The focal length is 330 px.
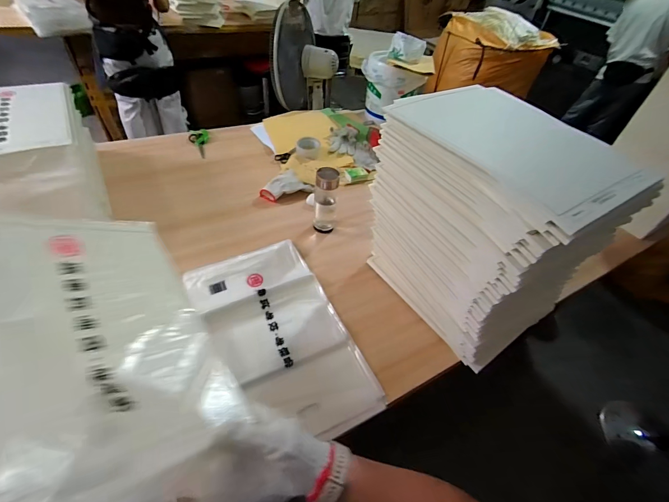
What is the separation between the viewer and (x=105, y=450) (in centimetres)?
28.1

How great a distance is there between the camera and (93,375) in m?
0.337

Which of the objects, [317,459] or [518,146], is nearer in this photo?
[317,459]

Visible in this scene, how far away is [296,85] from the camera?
1567mm

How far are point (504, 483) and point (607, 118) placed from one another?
239.0cm

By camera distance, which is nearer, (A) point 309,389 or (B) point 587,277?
(A) point 309,389

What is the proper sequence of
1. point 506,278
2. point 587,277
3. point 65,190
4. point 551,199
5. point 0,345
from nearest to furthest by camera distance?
1. point 0,345
2. point 506,278
3. point 551,199
4. point 65,190
5. point 587,277

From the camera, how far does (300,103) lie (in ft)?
5.320

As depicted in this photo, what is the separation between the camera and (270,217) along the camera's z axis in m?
1.003

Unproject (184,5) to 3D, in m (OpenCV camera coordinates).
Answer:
(-0.932, -1.532, 2.048)

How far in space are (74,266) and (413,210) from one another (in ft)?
1.808

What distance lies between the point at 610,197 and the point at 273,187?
2.706 ft

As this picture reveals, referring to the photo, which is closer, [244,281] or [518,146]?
[518,146]

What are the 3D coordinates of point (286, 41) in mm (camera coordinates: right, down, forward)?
(-201, -895, 1387)

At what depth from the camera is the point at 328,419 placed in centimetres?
59.6

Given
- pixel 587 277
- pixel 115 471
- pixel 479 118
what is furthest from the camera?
pixel 587 277

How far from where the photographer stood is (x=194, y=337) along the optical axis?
0.435m

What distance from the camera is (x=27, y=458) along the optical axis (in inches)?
9.90

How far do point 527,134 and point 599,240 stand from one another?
0.229 m

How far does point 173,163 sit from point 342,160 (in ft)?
1.896

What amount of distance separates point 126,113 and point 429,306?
7.367 feet

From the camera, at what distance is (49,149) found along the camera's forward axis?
750mm

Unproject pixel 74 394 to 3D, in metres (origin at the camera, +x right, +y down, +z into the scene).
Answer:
(-0.243, 0.134, 0.312)
